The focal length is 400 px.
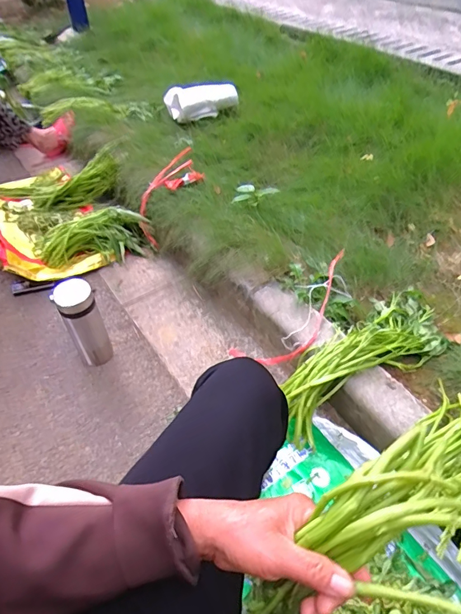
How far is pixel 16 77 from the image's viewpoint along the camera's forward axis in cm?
211.8

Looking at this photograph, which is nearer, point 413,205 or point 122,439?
point 122,439

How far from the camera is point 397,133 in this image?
1.674 m

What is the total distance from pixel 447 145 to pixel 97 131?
1.333m

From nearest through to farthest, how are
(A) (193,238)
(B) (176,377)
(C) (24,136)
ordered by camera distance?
(B) (176,377)
(A) (193,238)
(C) (24,136)

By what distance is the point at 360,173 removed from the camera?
143.8 centimetres

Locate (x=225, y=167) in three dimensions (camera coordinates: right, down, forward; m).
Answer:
(-0.018, -0.538, 1.558)

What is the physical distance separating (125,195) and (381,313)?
36.52 inches

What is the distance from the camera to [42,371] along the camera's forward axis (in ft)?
3.456

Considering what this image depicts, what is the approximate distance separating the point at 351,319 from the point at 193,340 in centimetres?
41.2

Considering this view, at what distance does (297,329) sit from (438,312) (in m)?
0.435

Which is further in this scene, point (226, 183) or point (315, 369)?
point (226, 183)

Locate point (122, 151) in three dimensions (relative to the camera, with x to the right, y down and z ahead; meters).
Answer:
(-0.417, -0.601, 1.558)

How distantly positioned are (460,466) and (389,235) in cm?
81.2

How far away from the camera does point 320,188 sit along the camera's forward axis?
135.8 cm

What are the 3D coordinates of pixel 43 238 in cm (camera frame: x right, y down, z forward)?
(-61.6, -22.6, 133.1)

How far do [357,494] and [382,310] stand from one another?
0.816 m

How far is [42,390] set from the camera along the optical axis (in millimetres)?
1015

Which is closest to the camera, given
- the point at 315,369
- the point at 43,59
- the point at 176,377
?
the point at 315,369

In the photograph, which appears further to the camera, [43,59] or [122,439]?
[43,59]

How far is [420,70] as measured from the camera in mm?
1941

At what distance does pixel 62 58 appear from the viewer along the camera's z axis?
2.131 m

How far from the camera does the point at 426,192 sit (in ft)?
4.555
